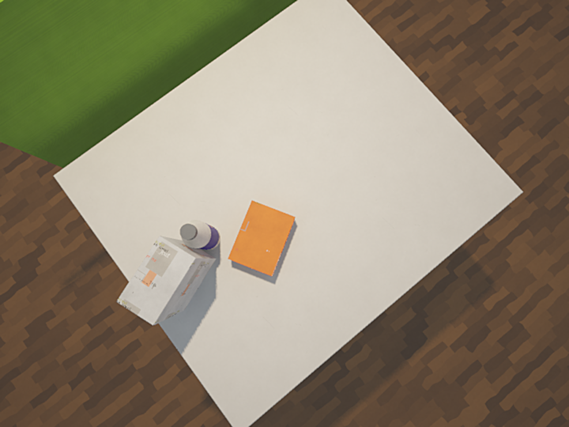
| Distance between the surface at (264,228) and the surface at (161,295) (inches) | 10.0 in |
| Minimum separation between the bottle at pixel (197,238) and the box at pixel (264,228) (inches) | 1.6 in |
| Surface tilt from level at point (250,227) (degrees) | 0 degrees |
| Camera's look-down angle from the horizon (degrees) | 82 degrees |
